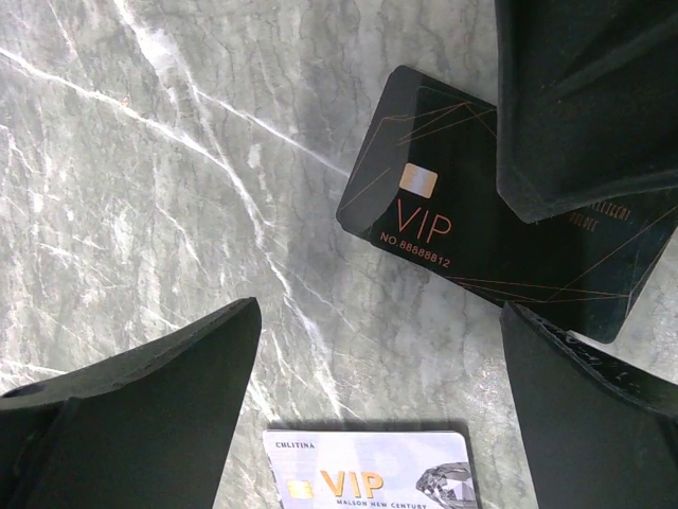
Determine how far the end effector tips are from the silvery-white card at pixel (341, 469). Answer: 3.1 in away.
What's the lateral misalignment of the black card at pixel (569, 264) relative to the jaws? Answer: Estimate: 2.3 in to the right.
Give me the depth of the black card at pixel (569, 264). Answer: That's 5.6 in.
